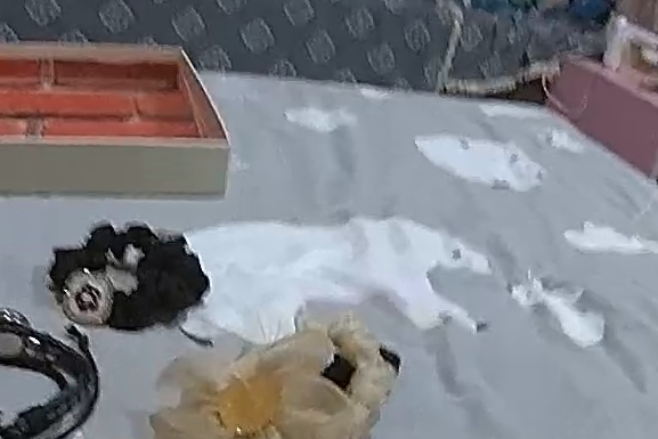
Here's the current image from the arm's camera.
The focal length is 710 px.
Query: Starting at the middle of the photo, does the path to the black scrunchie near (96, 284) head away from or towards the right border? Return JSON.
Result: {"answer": "away from"}
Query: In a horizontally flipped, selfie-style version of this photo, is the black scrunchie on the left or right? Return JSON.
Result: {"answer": "right"}
